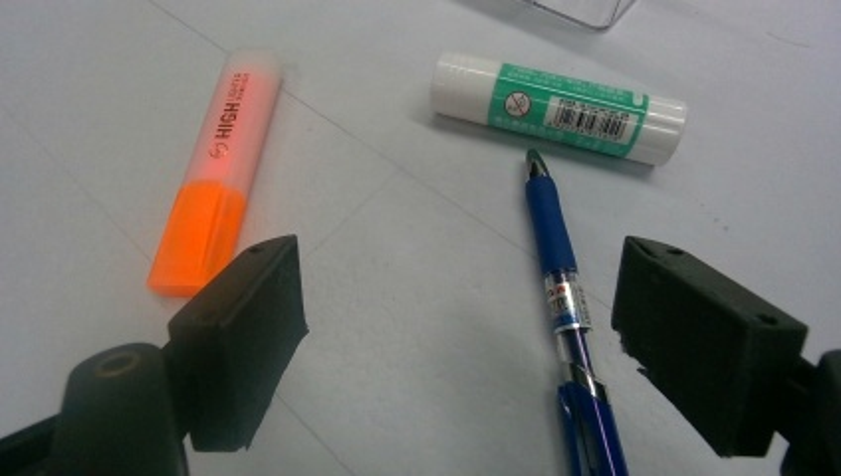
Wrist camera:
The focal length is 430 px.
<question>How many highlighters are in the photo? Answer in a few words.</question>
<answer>One highlighter</answer>
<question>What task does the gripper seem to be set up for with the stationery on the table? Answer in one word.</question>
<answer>Grasping</answer>
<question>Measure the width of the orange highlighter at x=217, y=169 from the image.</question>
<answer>Around 24 mm</answer>
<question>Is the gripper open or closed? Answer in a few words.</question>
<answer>It is open</answer>
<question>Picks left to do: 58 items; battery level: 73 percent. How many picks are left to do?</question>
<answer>There are 58 items left to pick.</answer>
